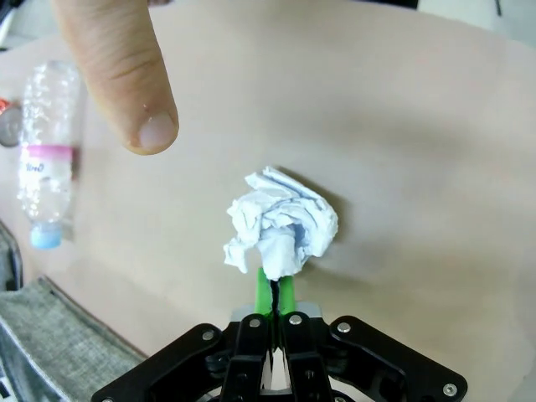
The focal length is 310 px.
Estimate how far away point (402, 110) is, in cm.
13.8
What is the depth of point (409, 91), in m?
0.135
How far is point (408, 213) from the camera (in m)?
0.141
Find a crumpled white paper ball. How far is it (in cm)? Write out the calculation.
Position in the image: (280, 221)
Opposite edges: (231, 205), (321, 256)
Apparent span = √((321 − 231)² + (256 − 205)²) = 103 px
Physical span ≈ 5.0 cm
Distance = focal length × physical span / apparent span = 310 × 5.0 / 103 = 15.0 cm
